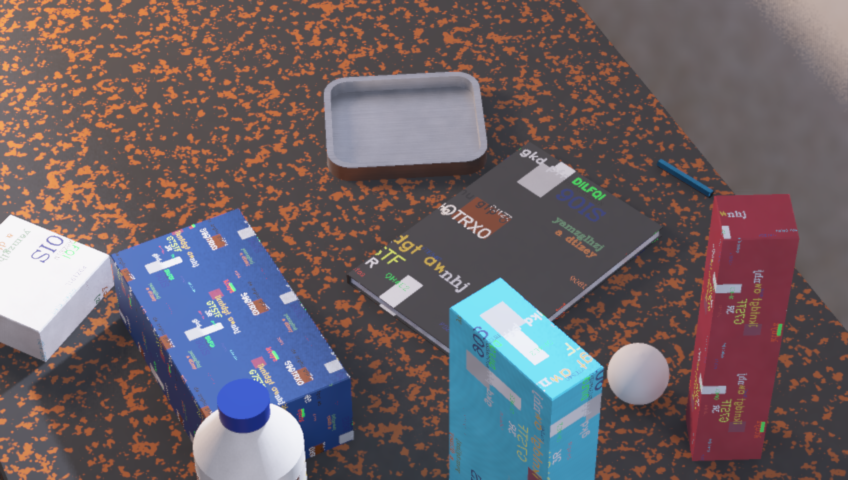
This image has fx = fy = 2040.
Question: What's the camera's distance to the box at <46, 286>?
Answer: Looks like 1.36 meters.

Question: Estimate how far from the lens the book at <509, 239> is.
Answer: I'd say 1.42 meters.

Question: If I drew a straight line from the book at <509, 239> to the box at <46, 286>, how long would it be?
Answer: Best guess: 0.32 meters.

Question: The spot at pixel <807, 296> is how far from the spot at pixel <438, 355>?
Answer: About 0.26 meters, straight-line.

